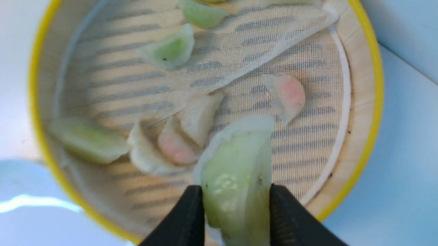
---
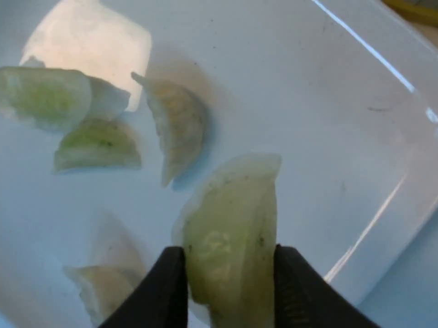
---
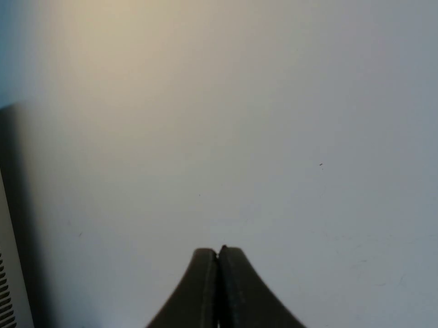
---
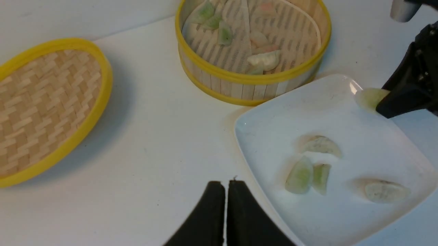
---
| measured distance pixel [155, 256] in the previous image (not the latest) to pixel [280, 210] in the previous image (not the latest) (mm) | 247 |
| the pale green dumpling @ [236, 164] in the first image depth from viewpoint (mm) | 109 |
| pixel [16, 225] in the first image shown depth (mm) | 287 |
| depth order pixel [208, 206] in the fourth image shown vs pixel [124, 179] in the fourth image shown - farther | pixel [124, 179] in the fourth image shown |
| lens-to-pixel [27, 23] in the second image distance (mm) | 236 |
